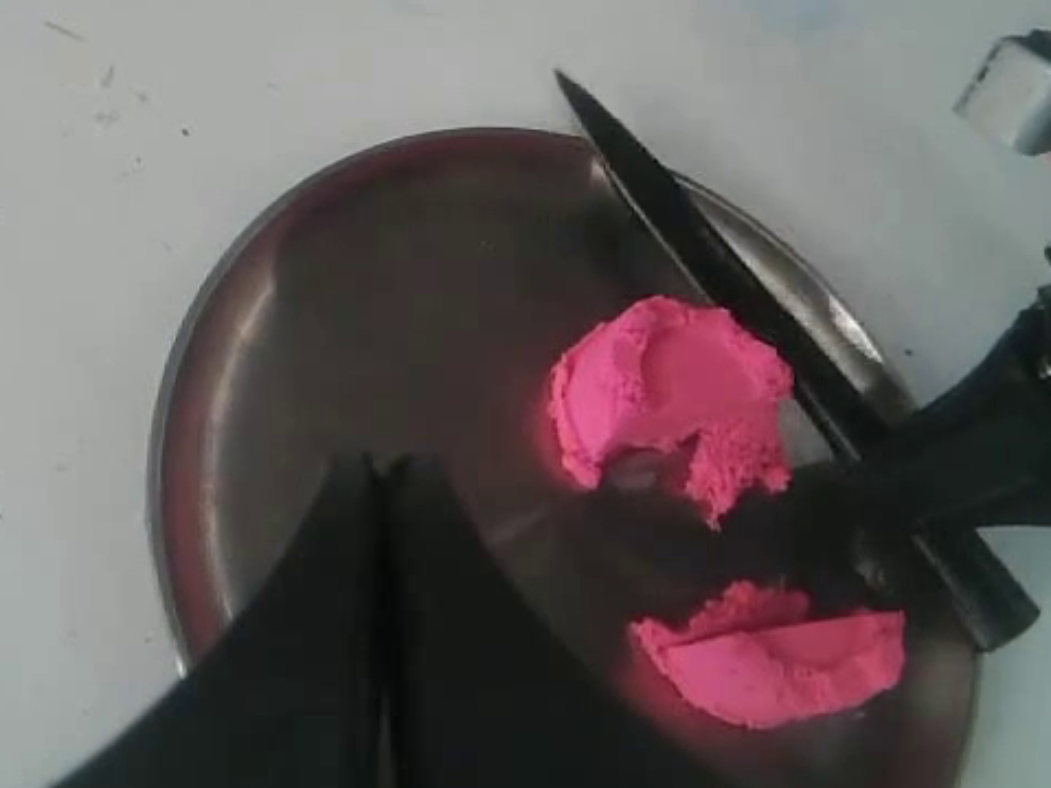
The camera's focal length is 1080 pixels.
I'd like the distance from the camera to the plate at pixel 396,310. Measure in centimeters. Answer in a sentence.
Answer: The plate at pixel 396,310 is at a depth of 36.6 cm.
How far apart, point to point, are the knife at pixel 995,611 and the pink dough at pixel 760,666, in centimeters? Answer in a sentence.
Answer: A straight line from the knife at pixel 995,611 to the pink dough at pixel 760,666 would be 7.3 cm long.
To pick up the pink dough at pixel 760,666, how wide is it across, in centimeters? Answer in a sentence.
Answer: In reality, the pink dough at pixel 760,666 is 4.4 cm wide.
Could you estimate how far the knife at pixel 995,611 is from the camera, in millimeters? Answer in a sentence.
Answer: The knife at pixel 995,611 is at a depth of 312 mm.
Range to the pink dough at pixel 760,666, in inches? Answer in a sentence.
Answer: Along the camera's viewing axis, the pink dough at pixel 760,666 is 11.8 in out.
